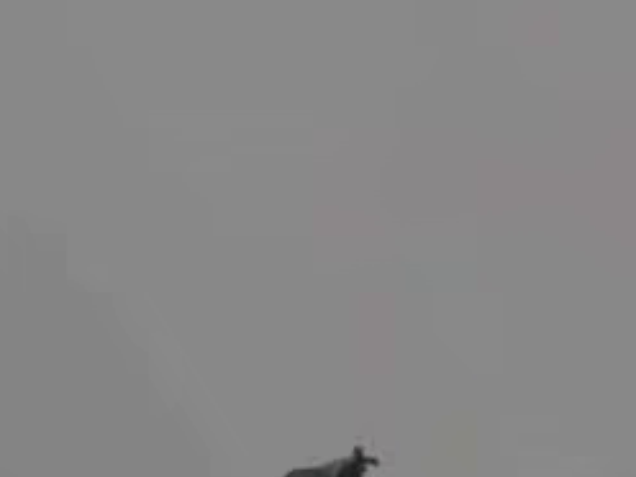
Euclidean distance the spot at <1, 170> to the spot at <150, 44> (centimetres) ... 11
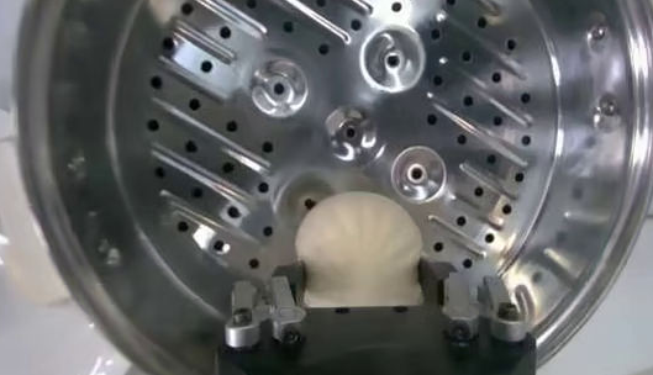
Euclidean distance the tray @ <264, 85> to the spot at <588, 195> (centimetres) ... 20
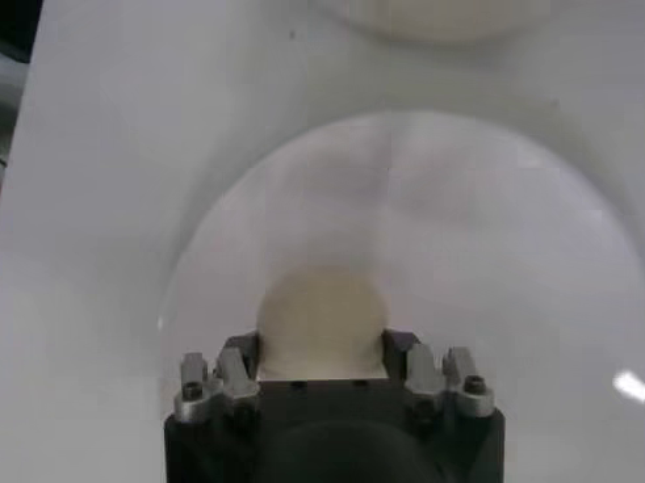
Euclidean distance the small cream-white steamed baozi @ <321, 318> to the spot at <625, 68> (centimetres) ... 29
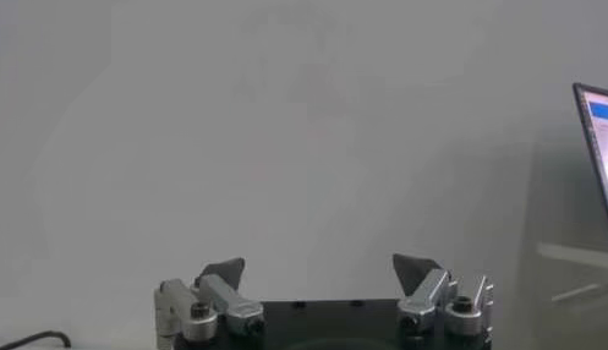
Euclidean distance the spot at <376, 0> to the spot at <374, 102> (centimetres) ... 15
